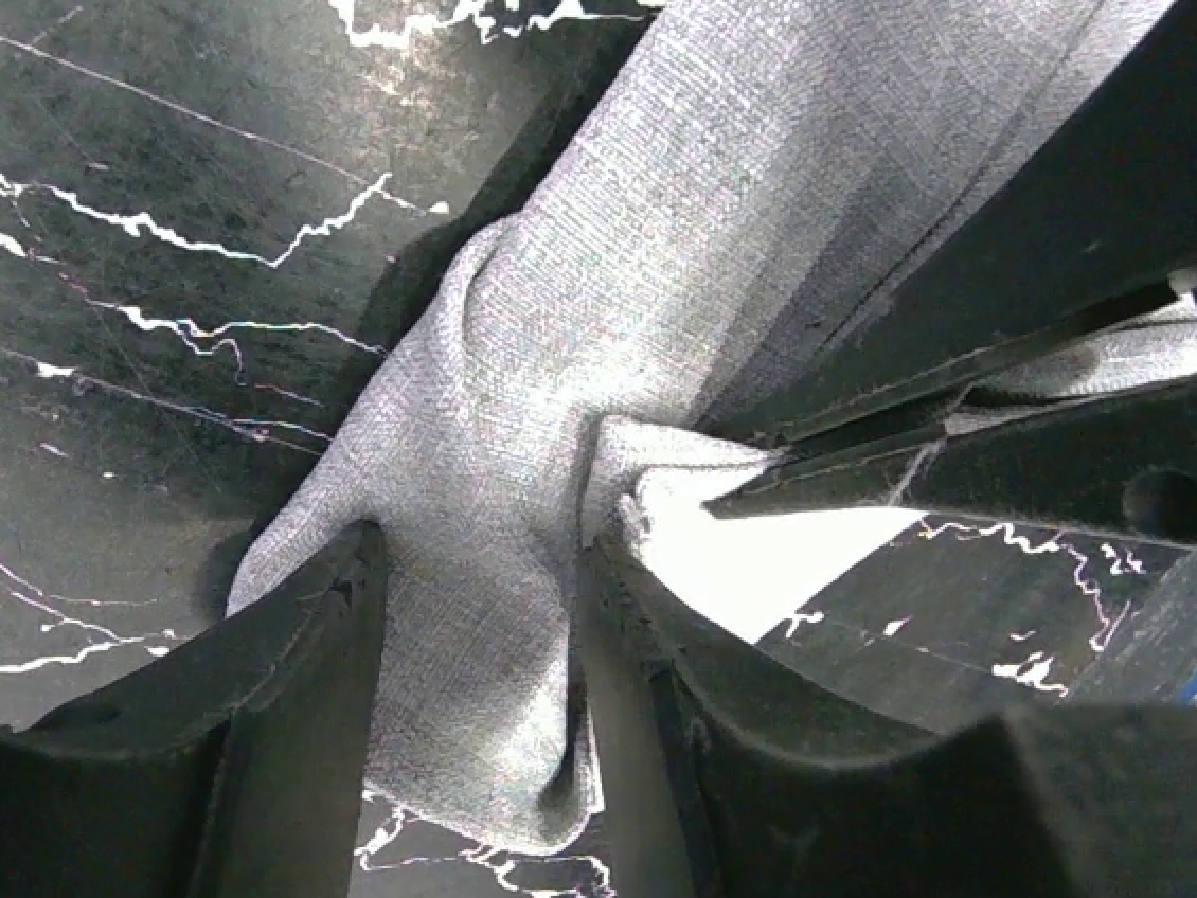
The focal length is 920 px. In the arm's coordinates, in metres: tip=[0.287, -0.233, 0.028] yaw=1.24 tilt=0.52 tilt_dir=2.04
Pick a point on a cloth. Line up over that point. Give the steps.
Cloth: pixel (873, 51)
Spot straight below the gripper: (477, 541)
Offset right in the image ≈ 0.061 m
Offset up in the image ≈ 0.073 m
Image right, in the arm's axes = (cos(yaw), sin(yaw)) = (cos(1.24), sin(1.24)) = (0.325, 0.946)
Image up, in the arm's axes = (-sin(yaw), cos(yaw)) = (-0.946, 0.325)
Move = offset right * image right + offset up * image up = 0.061 * (0.325, 0.946) + 0.073 * (-0.946, 0.325) = (-0.049, 0.081) m
New position = tip + move = (0.287, -0.233) + (-0.049, 0.081) = (0.238, -0.152) m
Distance to move = sqrt((-0.049)^2 + 0.081^2) = 0.095 m
Lined up before the move (within 0.02 m)? 0.095 >= 0.02, so no
